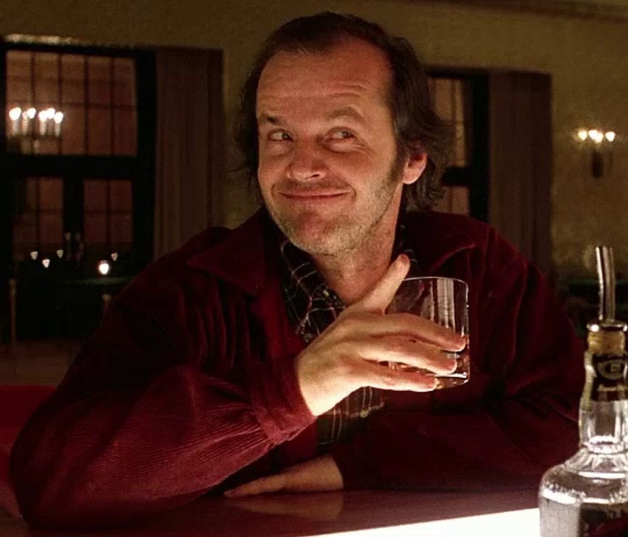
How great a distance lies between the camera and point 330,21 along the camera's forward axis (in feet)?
5.00

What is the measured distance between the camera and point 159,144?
6.69 meters

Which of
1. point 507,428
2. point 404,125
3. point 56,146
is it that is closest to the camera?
point 507,428

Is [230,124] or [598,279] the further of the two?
[230,124]

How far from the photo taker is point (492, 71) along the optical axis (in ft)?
24.9

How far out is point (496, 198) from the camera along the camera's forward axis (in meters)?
7.62

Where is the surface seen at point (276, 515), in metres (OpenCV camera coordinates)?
(-0.04, 0.28, 1.05)

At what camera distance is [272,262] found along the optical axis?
57.7 inches

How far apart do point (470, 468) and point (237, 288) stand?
0.43m

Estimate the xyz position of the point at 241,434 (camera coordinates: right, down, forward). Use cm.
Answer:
(-8, 18, 103)

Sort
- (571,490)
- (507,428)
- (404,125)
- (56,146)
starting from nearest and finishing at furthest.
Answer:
(571,490) → (507,428) → (404,125) → (56,146)

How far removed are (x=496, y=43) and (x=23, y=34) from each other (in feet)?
11.8

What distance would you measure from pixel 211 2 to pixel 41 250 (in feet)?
6.97

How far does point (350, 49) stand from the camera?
59.4 inches

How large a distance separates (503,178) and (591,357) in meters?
7.14

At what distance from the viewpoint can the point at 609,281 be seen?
2.34 feet

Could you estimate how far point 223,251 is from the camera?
1.40m

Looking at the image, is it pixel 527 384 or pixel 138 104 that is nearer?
pixel 527 384

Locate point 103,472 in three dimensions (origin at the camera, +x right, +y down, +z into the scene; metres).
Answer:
(-0.24, 0.23, 1.06)

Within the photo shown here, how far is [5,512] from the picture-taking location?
114 centimetres

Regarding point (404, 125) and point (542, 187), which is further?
point (542, 187)

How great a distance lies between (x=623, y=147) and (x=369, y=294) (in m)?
7.30

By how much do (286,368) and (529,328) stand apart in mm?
653
